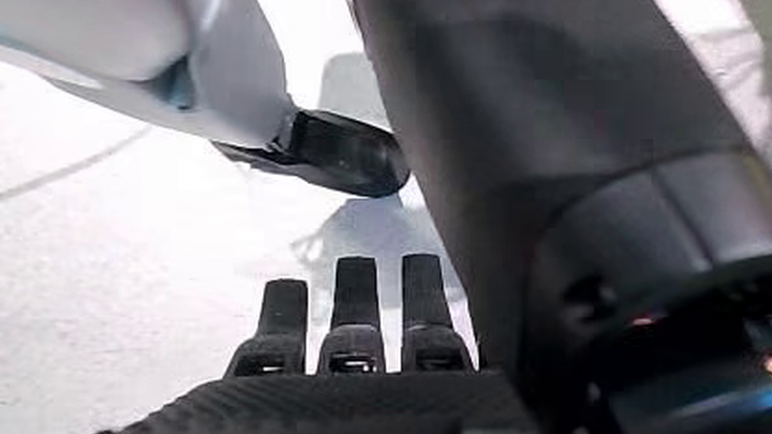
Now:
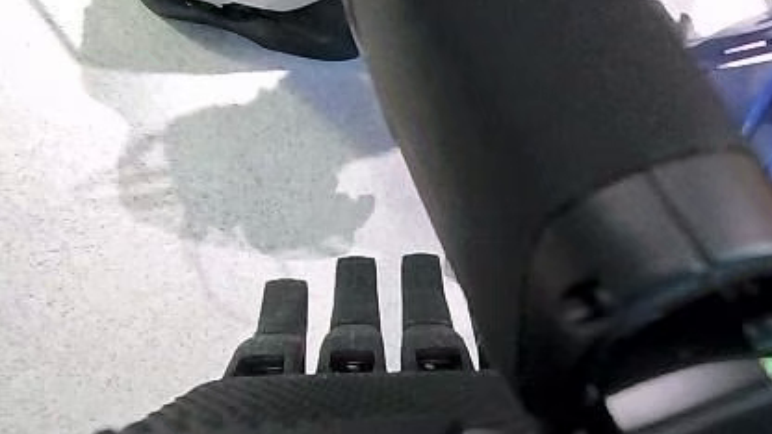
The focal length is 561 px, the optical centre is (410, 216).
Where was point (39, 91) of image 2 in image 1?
[117, 213]
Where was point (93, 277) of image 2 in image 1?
[142, 378]
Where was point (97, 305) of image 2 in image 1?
[142, 404]
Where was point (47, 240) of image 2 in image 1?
[107, 342]
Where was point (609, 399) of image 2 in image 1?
on the gripper
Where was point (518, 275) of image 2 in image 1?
on the gripper
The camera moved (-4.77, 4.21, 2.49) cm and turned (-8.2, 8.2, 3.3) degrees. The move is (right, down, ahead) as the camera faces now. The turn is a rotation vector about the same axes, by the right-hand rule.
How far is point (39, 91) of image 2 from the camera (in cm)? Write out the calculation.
In image 1: (117, 213)
Lens distortion: small
With the camera's turn undone = (117, 213) rotated by (8.2, -8.2, -3.3) degrees = (0, 149)
Disparity in y = 149 − 91 = 58 px
Pixels from centre = 149 − 216 = -67 px
Depth = (focal length × move down − pixels from centre × move ahead) / disparity = (561 × 4.21 − (-67) × 2.49) / 58 = (2361.81 − (-166.83)) / 58 = 2528.64 / 58 = 43.6 cm
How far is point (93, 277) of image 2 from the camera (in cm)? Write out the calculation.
In image 1: (142, 378)
Lens distortion: small
With the camera's turn undone = (142, 378) rotated by (8.2, -8.2, -3.3) degrees = (55, 321)
Disparity in y = 321 − 277 = 44 px
Pixels from centre = 321 − 216 = 105 px
Depth = (focal length × move down − pixels from centre × move ahead) / disparity = (561 × 4.21 − 105 × 2.49) / 44 = (2361.81 − 261.45) / 44 = 2100.36 / 44 = 47.7 cm
